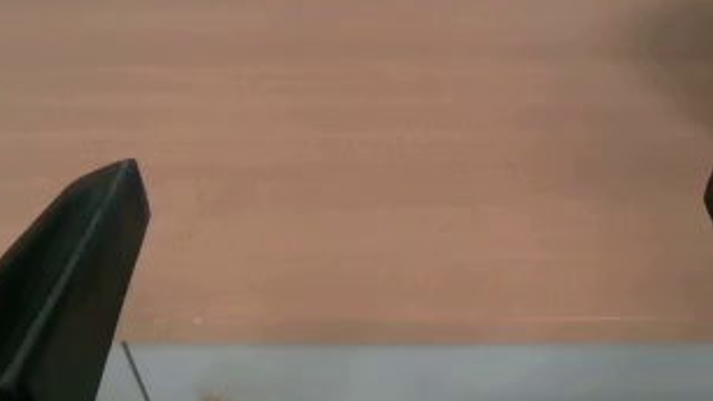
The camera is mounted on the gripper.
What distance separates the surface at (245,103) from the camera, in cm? 49.5 cm.
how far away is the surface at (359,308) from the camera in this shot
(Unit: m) 0.365 m.
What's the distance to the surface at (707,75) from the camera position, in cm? 50.0 cm.
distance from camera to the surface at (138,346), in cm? 36.1 cm.
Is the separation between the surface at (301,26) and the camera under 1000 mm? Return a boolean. True
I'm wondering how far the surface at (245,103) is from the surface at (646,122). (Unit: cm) 25.7 cm.
